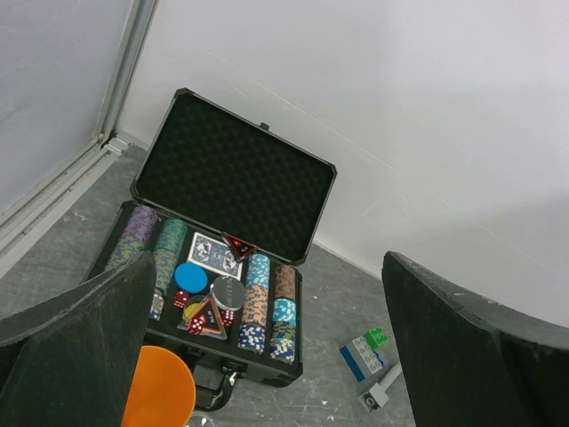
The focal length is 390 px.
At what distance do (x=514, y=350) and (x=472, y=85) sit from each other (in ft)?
2.331

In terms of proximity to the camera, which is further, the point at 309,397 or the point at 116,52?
the point at 116,52

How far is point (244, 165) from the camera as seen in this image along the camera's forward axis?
70.2 centimetres

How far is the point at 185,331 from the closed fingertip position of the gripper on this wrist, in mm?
409

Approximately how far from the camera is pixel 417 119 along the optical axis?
2.352 feet

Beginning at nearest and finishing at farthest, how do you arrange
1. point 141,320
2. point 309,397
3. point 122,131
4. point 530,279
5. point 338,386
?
1. point 141,320
2. point 309,397
3. point 338,386
4. point 122,131
5. point 530,279

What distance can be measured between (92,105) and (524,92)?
77.0 centimetres

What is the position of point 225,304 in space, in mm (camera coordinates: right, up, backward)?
(-87, -134, -563)

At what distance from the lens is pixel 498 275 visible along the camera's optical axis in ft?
2.952

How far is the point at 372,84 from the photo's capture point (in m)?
0.690

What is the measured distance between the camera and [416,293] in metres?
0.114

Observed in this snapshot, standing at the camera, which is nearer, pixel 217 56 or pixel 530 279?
pixel 217 56

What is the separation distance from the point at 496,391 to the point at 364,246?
84.0 cm

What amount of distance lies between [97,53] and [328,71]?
1.270 ft

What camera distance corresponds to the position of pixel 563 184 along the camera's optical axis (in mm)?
753

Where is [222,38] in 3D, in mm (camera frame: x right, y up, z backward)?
(-110, 308, -675)

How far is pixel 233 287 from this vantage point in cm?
59.0

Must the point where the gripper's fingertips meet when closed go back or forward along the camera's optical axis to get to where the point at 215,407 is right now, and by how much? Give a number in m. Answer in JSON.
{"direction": "forward", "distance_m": 0.351}

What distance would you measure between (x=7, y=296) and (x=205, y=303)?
249 millimetres

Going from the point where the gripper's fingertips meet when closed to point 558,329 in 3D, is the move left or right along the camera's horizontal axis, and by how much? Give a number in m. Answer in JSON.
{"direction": "right", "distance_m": 0.061}

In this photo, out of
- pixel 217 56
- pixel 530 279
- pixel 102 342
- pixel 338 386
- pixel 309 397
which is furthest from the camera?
pixel 530 279

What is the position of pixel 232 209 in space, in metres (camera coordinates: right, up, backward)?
(-0.094, 0.007, -0.689)

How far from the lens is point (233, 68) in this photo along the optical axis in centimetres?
70.5

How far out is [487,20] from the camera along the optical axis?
2.015 feet

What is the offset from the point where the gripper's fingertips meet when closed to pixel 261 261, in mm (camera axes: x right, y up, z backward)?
(-34, -62, -503)

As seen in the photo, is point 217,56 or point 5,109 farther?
point 217,56

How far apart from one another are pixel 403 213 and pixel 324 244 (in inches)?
7.35
